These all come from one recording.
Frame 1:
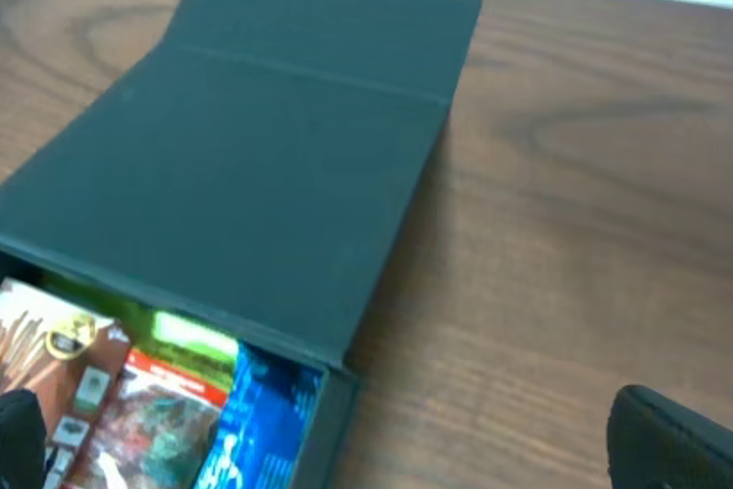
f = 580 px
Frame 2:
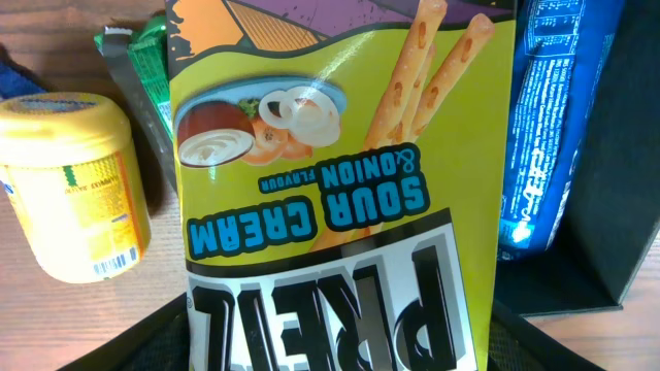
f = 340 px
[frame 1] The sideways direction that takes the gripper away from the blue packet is right.
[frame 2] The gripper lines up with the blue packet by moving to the right.
